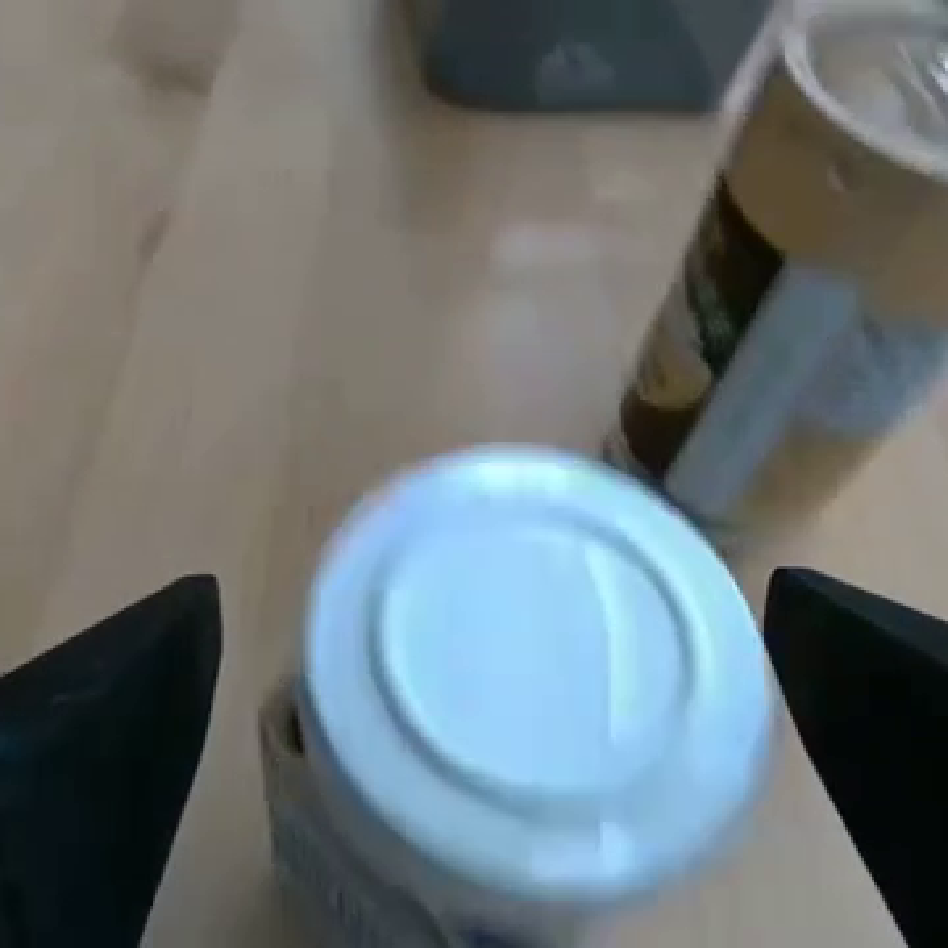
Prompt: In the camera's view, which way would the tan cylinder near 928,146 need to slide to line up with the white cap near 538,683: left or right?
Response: left

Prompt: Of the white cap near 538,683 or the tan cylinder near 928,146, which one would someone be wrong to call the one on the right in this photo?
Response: the white cap

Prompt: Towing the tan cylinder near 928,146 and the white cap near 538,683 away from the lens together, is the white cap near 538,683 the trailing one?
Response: yes

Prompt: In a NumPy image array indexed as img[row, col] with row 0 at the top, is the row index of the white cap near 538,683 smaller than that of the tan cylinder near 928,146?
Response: no

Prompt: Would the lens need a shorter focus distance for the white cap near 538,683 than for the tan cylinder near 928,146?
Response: yes

